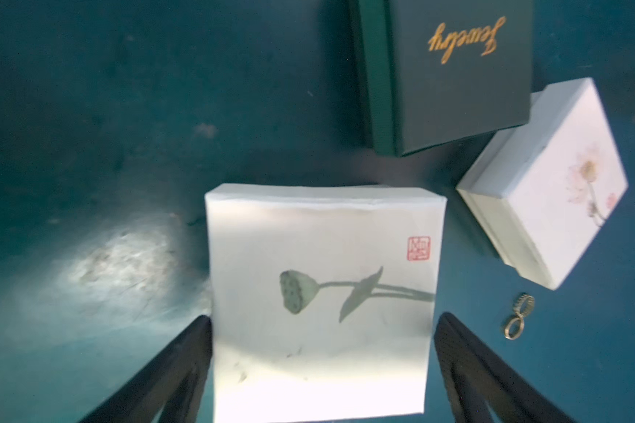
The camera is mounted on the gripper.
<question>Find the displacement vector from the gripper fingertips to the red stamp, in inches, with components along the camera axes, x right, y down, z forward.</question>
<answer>(1.5, -1.3, 0.0)</answer>
